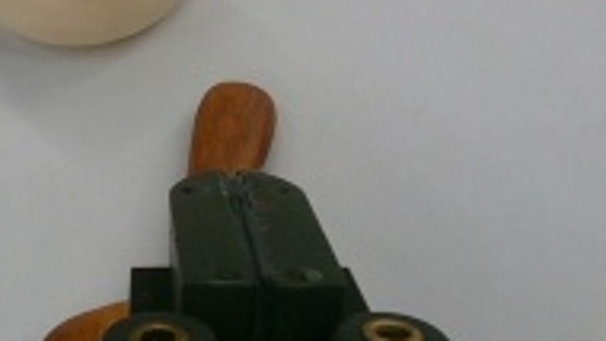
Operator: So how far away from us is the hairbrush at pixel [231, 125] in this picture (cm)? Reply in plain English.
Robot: About 26.1 centimeters from the camera.
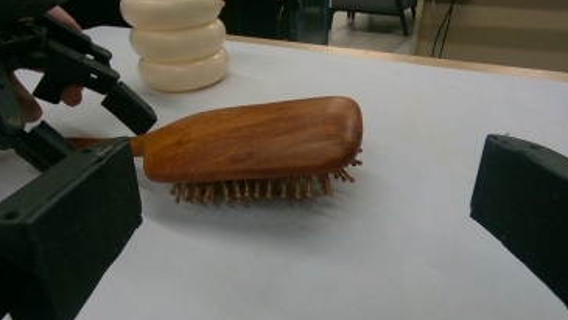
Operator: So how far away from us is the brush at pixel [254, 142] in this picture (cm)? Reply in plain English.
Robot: About 18.1 centimeters from the camera.
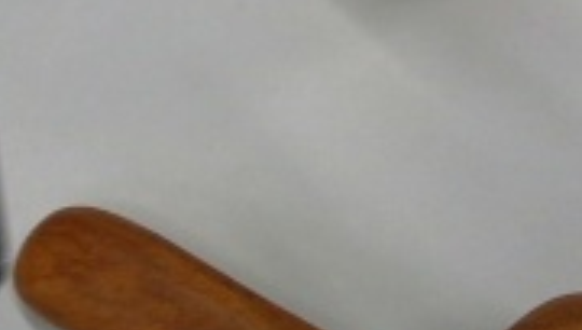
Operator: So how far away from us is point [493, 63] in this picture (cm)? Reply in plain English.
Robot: About 21.3 centimeters from the camera.
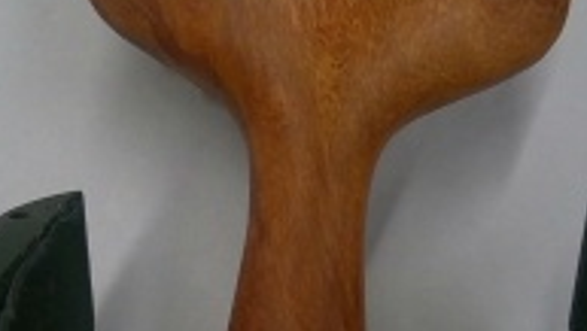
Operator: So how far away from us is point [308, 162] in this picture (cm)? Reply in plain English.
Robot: About 9.8 centimeters from the camera.
